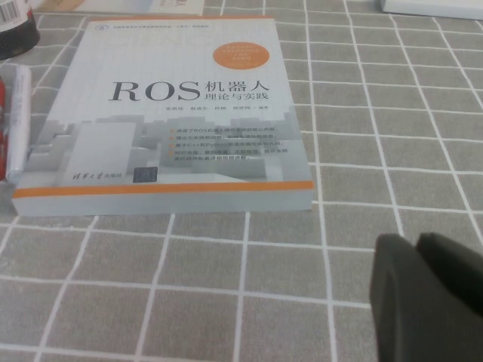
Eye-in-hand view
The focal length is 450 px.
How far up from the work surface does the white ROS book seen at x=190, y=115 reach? ~1.8cm
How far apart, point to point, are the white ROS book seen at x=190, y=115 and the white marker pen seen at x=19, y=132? ~12.5cm
